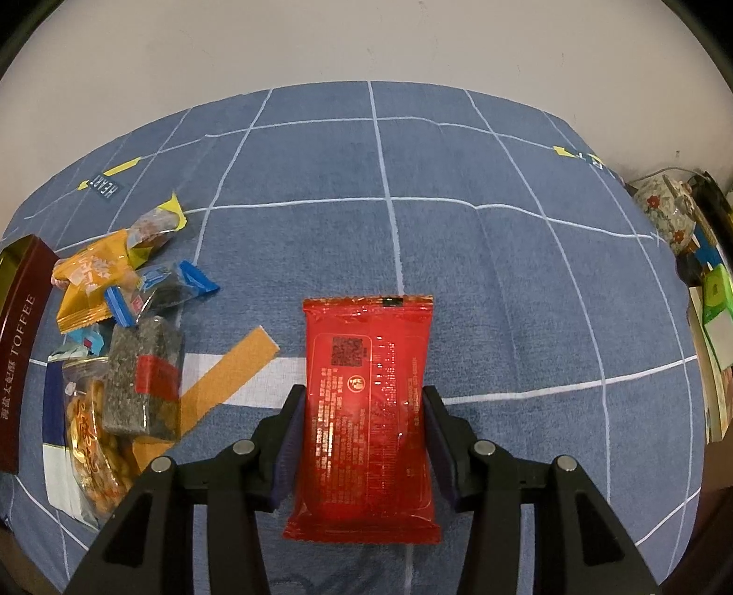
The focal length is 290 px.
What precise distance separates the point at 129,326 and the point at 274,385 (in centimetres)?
8.4

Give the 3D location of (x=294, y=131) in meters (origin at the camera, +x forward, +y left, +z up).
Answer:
(0.230, 0.066, 0.155)

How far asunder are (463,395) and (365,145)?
0.653ft

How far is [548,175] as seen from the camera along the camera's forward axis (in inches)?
8.41

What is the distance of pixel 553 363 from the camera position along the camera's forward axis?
12.9cm

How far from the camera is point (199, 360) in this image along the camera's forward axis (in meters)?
0.128

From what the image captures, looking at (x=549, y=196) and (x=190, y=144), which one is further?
(x=190, y=144)

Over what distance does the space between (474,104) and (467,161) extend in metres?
0.149

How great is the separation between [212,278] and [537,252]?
205 mm

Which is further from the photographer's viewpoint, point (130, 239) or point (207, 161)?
point (207, 161)

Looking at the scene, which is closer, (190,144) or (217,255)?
(217,255)

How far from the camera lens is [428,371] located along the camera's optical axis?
128 millimetres

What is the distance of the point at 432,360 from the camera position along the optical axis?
0.131 m

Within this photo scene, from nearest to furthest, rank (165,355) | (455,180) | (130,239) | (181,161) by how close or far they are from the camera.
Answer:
(165,355)
(130,239)
(455,180)
(181,161)

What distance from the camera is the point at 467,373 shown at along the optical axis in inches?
5.02

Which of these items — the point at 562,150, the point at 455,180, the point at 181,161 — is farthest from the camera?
the point at 562,150

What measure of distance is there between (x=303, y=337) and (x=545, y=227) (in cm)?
18.1

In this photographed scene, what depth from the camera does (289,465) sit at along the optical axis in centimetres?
7.6

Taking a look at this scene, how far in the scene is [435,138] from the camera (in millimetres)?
225

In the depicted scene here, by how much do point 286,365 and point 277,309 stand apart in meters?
0.030

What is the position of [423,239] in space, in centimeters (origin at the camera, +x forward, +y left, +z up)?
(16.6, -3.4, 3.5)

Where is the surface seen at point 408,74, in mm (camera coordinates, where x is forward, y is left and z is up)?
(287, -55, 289)

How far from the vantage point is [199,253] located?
16.1cm
